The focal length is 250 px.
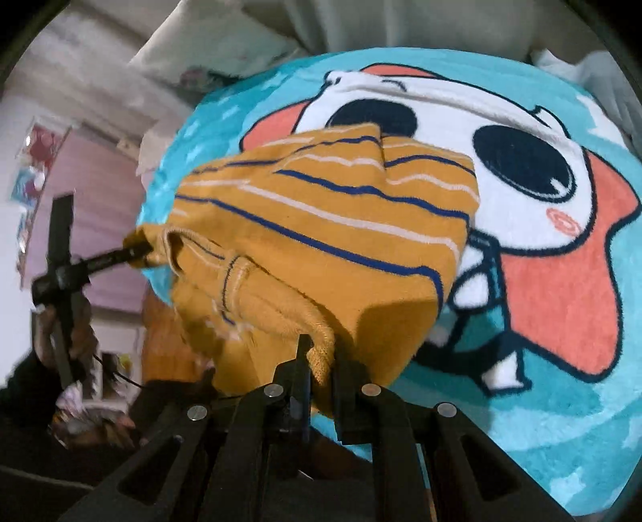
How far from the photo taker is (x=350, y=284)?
138mm

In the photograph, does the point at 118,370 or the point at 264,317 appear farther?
the point at 118,370

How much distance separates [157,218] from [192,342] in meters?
0.323

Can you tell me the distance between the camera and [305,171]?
0.593 feet

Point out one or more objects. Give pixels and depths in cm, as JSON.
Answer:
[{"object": "sweater", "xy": [321, 225], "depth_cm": 16.1}]

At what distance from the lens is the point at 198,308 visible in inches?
7.92

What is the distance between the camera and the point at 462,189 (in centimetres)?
14.2

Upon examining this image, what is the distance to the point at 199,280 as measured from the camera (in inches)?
7.28

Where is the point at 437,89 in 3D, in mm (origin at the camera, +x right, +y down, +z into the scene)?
(137, -207, 199)

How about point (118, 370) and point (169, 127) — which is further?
point (118, 370)

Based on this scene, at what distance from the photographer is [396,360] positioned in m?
0.122

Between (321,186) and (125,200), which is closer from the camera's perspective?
(321,186)

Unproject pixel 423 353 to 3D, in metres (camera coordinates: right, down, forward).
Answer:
(0.076, 0.059, 0.157)

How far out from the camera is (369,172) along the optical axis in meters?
0.163

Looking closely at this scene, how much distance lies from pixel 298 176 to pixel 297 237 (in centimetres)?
5.4

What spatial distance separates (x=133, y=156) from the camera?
1.130 m

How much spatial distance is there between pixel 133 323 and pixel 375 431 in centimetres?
219.5

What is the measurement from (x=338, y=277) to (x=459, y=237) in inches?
3.18
